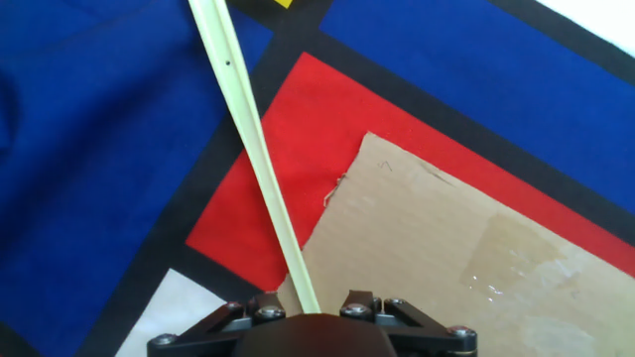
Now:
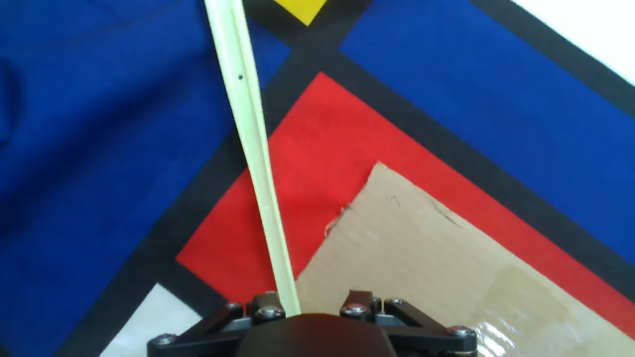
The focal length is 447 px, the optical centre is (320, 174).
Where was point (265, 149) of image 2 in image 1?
[259, 131]
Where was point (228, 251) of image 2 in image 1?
[235, 230]
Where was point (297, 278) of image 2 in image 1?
[302, 248]
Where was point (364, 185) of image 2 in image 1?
[357, 155]
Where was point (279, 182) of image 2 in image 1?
[276, 161]
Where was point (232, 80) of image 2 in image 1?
[220, 67]
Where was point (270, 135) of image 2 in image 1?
[262, 117]
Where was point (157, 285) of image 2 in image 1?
[170, 270]
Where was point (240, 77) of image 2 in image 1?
[228, 63]
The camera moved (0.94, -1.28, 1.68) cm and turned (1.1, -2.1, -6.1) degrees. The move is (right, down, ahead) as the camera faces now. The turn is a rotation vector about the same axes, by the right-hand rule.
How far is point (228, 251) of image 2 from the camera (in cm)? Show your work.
Match in image 1: (235, 230)
Lens distortion: small
Corrected for the turn = (235, 230) rotated by (-1.1, 2.1, 6.1) degrees = (246, 230)
Disparity in y = 230 - 251 = -21 px
Pixels from centre = 230 - 174 = 56 px
Depth = (focal length * move down - pixels from centre * move ahead) / disparity = (447 * (-1.28) - 56 * 1.68) / (-21) = (-572.16 - 94.08) / (-21) = -666.24 / (-21) = 31.7 cm
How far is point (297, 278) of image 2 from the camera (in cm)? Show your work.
Match in image 1: (302, 248)
Lens distortion: small
Corrected for the turn = (302, 248) rotated by (-1.1, 2.1, 6.1) degrees = (310, 255)
Disparity in y = 255 - 278 = -23 px
Pixels from centre = 255 - 174 = 81 px
Depth = (focal length * move down - pixels from centre * move ahead) / disparity = (447 * (-1.28) - 81 * 1.68) / (-23) = (-572.16 - 136.08) / (-23) = -708.24 / (-23) = 30.8 cm
